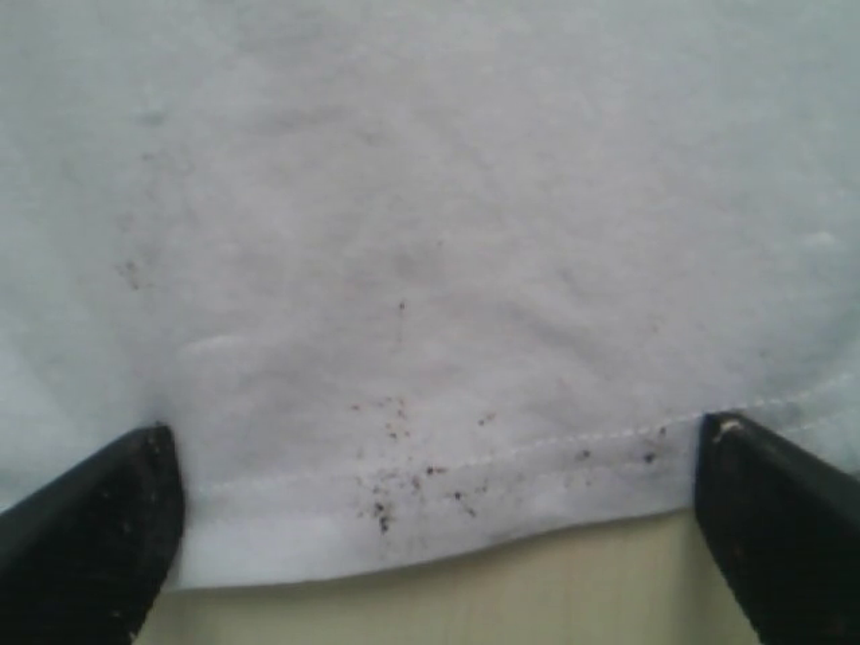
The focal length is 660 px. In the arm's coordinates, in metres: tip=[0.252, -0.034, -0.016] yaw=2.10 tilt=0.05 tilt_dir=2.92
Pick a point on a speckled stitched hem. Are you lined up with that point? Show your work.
Speckled stitched hem: pixel (444, 485)
Going straight down, the gripper lands at: (436, 460)
Error right in the image ≈ 0.001 m
Error up in the image ≈ -0.005 m
Image right, in the arm's axes = (cos(yaw), sin(yaw)) = (cos(2.10), sin(2.10)) = (-0.505, 0.863)
Image up, in the arm's axes = (-sin(yaw), cos(yaw)) = (-0.863, -0.505)
Move = error right × image right + error up × image up = 0.001 × (-0.505, 0.863) + (-0.005) × (-0.863, -0.505) = (0.004, 0.003) m
New position = tip + move = (0.252, -0.034) + (0.004, 0.003) = (0.256, -0.031) m
Length of the move = √(0.004² + 0.003²) = 0.005 m
Lined up (within 0.02 m)? 0.005 < 0.02, so yes
